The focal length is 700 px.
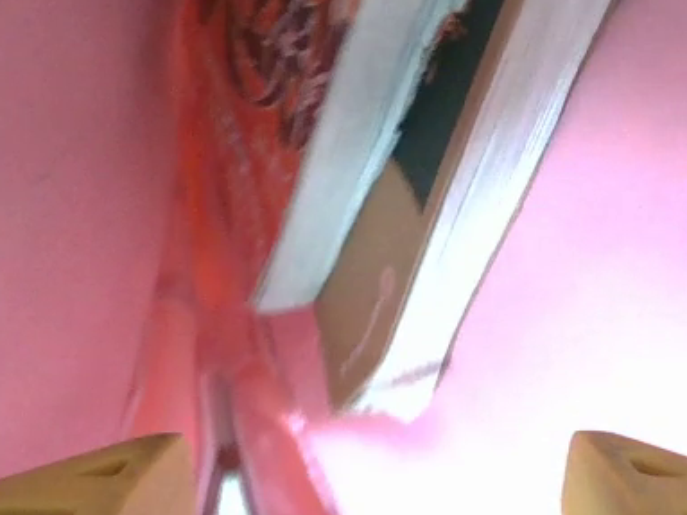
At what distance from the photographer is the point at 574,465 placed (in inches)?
3.53

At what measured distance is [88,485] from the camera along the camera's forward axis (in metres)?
0.079

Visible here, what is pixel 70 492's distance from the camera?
7.7 centimetres

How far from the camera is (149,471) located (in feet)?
0.268

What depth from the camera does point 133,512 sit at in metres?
0.076
